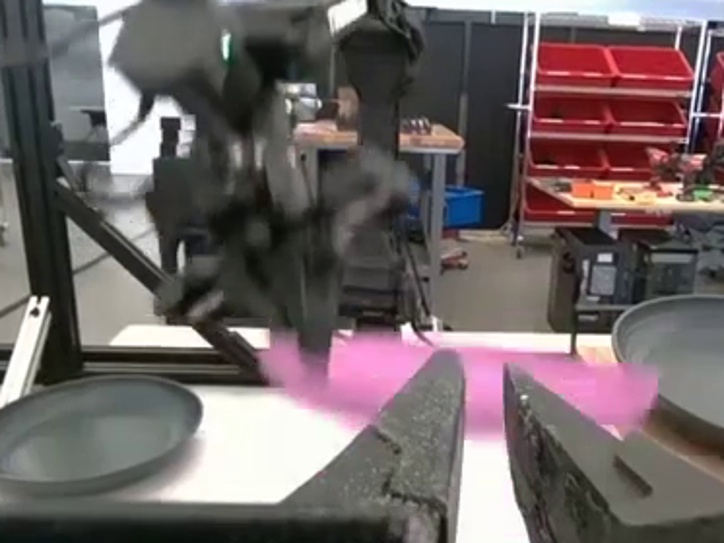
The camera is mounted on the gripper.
Input: Need the closer of the surface at column 466, row 297 and the surface at column 330, row 214 to the camera.
Output: the surface at column 330, row 214
Input: the depth at the surface at column 429, row 231, in metres?
Output: 2.98 m
Input: How far from the camera would you say the surface at column 575, row 132 is, in metres?
Output: 4.14 m
